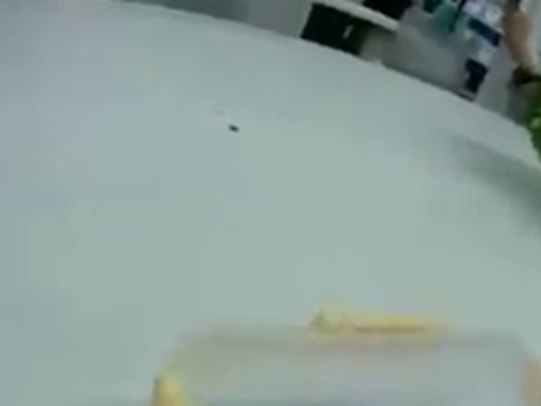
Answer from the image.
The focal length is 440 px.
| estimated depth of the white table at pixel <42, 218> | 25cm |
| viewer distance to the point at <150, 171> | 33cm |
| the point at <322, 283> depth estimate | 29cm |
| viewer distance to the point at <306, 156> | 44cm |
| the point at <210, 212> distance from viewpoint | 31cm |
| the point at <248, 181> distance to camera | 37cm |
